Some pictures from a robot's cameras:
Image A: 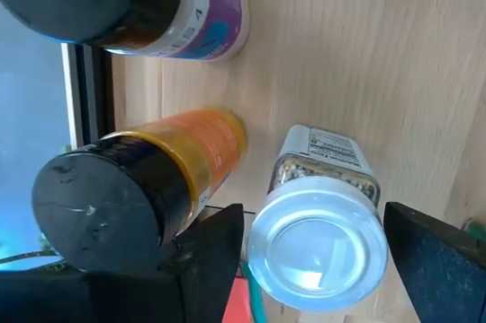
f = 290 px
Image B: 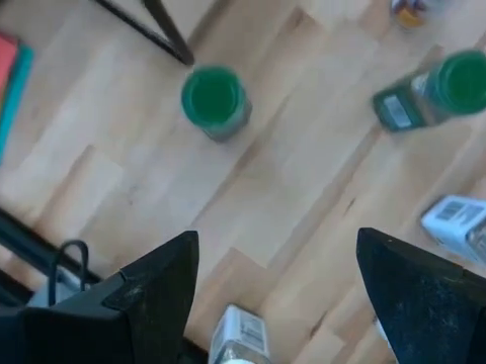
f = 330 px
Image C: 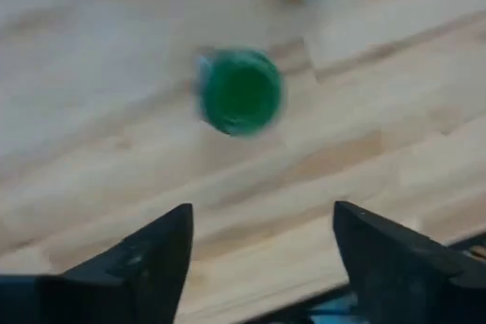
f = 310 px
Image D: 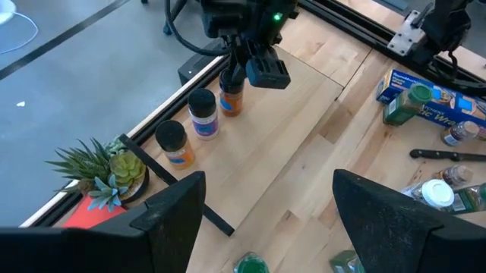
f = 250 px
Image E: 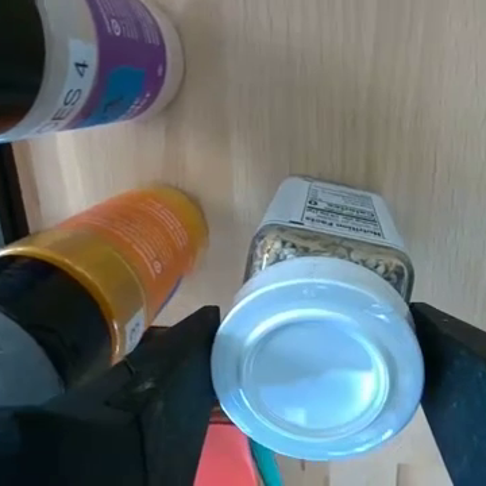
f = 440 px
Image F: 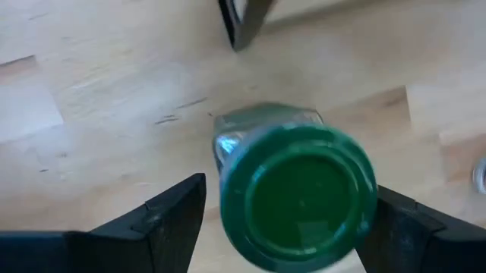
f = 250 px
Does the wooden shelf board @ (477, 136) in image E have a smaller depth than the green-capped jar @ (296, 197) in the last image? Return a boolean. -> false
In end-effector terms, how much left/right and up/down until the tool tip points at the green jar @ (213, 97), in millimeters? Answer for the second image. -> left: 31 mm; up: 35 mm
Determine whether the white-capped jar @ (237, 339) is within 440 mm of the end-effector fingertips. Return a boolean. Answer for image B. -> true
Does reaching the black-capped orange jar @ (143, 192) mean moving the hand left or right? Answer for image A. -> left
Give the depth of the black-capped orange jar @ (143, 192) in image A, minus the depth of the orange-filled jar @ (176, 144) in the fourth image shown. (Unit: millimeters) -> -277 mm
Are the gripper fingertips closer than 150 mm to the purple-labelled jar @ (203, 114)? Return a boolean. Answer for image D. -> false
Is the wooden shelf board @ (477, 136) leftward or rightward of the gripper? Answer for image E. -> right
